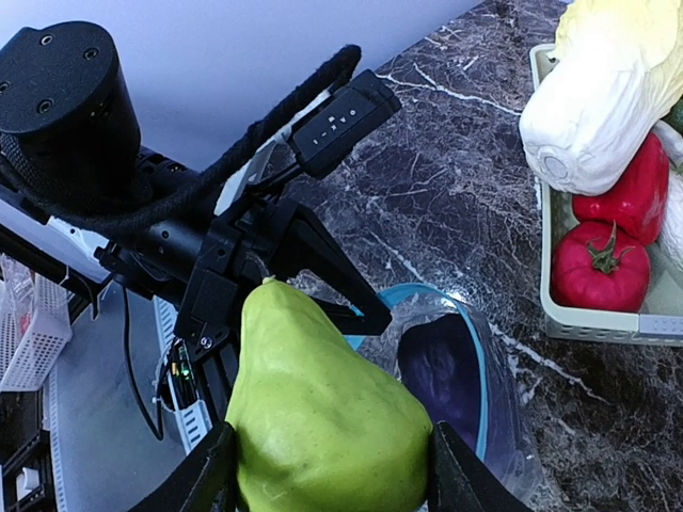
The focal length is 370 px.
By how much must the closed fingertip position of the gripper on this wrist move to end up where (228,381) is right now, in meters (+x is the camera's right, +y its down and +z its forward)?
(-0.113, 0.085, 0.282)

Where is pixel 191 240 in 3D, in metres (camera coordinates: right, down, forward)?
(-0.065, -0.008, 0.163)

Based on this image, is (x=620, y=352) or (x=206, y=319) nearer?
(x=206, y=319)

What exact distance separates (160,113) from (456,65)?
1.454ft

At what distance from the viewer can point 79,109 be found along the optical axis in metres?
0.095

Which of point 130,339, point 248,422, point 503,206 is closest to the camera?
point 248,422

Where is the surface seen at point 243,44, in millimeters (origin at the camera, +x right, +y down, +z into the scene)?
(-132, -319, 476)

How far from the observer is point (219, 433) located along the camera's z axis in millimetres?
84

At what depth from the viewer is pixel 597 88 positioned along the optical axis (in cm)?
16.2

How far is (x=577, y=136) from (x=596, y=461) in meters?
0.225

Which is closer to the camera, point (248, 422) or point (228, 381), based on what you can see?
point (248, 422)

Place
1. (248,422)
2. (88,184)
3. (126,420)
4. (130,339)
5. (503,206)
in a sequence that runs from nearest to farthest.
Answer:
(248,422), (88,184), (503,206), (126,420), (130,339)

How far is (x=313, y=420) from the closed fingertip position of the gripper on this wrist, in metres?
0.020

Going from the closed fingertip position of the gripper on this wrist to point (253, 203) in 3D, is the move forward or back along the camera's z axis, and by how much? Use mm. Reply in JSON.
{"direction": "forward", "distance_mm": 78}

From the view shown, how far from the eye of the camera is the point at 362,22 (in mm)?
530

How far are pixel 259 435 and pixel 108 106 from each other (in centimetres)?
12.0

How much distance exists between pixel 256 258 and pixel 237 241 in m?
0.011

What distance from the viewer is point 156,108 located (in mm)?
477

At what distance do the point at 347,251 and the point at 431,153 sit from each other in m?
0.151

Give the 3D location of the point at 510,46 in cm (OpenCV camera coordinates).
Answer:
(26.1, -30.7, 43.0)

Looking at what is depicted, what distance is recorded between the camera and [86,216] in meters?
0.147

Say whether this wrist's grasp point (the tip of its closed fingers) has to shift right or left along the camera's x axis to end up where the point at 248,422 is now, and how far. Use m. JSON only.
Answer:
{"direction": "left", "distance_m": 0.022}

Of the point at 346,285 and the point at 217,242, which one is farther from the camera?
the point at 346,285

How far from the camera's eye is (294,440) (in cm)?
7.8

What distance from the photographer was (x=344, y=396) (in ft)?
0.279

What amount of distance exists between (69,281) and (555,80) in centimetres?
74.4

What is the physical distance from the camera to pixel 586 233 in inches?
8.37
